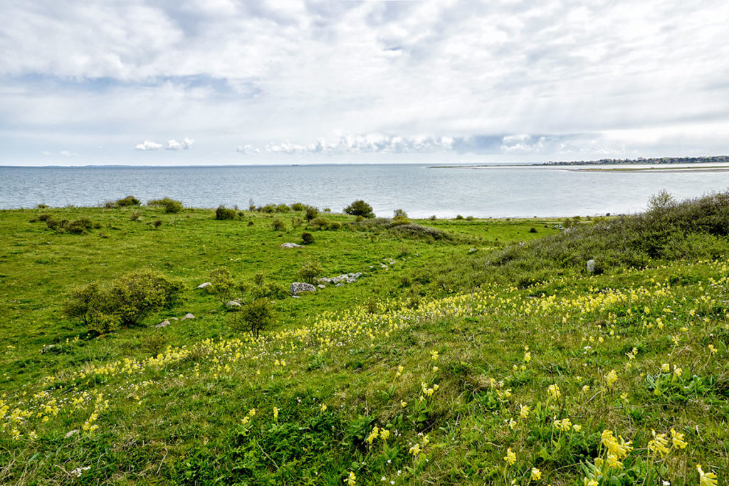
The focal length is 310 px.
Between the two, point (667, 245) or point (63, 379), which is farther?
point (667, 245)

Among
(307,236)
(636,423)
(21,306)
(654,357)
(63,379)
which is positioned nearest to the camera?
(636,423)

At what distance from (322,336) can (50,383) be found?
8.69m

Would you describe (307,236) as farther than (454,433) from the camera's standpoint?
Yes

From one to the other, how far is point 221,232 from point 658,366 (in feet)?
142

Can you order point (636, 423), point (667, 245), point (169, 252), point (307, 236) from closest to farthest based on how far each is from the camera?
point (636, 423), point (667, 245), point (169, 252), point (307, 236)

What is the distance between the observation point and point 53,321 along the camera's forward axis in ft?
57.7

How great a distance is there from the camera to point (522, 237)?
44688 millimetres

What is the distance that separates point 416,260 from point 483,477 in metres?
26.9

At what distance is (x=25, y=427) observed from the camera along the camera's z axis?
20.9ft

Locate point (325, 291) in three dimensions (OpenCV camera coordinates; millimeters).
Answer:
(-2828, 3528, 22609)

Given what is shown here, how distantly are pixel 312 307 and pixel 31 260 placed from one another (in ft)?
86.9

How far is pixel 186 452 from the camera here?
5.38 m

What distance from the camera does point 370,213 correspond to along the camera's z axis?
6159cm

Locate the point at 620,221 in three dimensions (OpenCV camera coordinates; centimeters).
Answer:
(1704, -142, 2066)

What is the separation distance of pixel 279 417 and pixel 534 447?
434cm

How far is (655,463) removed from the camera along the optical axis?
294 cm

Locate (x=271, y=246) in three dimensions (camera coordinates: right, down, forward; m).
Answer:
(-10.58, 0.41, 35.31)

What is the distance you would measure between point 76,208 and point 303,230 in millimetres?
35689

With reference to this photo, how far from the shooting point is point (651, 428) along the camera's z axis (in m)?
3.65

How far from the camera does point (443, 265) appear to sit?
26094 mm

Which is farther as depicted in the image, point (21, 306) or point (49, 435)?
point (21, 306)

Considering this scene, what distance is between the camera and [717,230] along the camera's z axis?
16.3m
